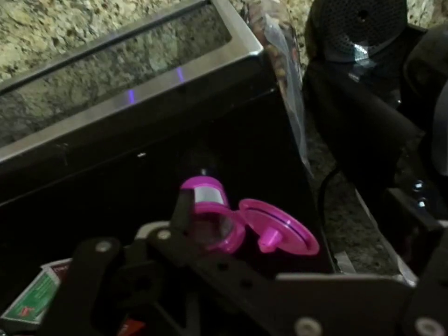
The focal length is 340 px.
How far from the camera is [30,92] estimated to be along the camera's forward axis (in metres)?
0.42

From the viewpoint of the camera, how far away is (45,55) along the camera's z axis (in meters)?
0.46

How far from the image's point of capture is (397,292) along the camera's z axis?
91mm

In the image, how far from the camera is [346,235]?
62.8 cm

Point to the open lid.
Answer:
[288,236]

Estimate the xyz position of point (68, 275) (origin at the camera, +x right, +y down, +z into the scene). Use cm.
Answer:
(-4.3, 3.0, 9.4)

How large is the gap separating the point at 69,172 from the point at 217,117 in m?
0.11

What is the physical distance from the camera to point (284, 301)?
0.08 m

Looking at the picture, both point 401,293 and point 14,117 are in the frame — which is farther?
point 14,117

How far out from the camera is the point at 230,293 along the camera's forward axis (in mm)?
82

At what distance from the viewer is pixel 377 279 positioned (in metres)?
0.10

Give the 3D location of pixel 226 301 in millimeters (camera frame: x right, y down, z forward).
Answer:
(0, 32, 81)

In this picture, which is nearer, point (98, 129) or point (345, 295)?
point (345, 295)

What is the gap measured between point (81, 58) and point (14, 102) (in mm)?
101

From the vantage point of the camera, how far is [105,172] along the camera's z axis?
0.804 ft

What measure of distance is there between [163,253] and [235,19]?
0.704 feet

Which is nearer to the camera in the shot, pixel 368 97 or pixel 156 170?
pixel 156 170

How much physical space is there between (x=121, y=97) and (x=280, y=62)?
0.13 meters
